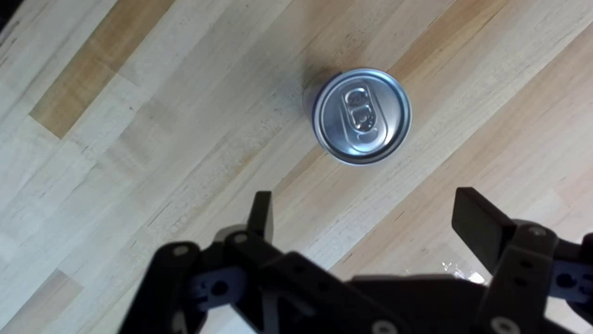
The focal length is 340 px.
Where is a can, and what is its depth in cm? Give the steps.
Position in the image: (355, 100)
Edge pixels: (311, 122), (411, 110)
Apparent size = sqrt((411 - 311)^2 + (122 - 110)^2) = 101 px
Physical size ≈ 5.3 cm
Distance from the camera = focal length * physical size / apparent size = 340 * 5.3 / 101 = 17.8 cm
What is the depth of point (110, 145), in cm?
31.0
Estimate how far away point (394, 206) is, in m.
0.336
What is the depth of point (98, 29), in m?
0.286
